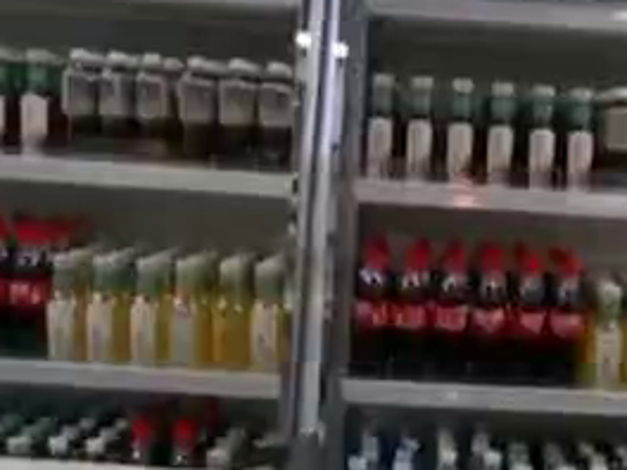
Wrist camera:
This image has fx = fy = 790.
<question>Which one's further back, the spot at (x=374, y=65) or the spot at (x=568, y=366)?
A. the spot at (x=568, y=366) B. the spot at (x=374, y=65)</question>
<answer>B</answer>
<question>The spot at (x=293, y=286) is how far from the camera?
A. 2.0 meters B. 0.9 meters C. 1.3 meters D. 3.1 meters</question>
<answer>C</answer>
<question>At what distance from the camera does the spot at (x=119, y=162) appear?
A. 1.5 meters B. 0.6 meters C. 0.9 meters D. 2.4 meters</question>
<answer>A</answer>
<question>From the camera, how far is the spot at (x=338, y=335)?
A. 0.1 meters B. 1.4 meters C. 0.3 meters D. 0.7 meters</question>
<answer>B</answer>
